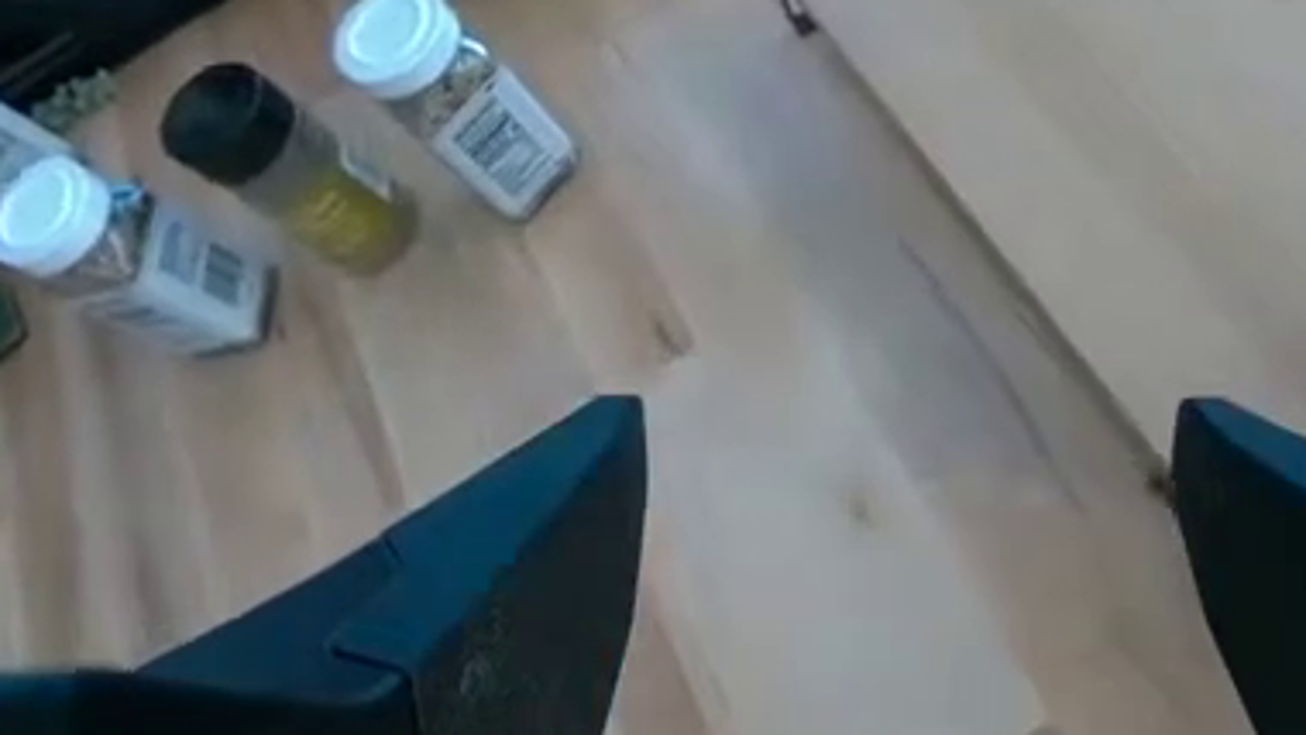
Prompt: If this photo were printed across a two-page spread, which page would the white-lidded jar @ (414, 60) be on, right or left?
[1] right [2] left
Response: [2]

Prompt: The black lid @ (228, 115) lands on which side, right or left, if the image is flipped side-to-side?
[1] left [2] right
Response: [2]

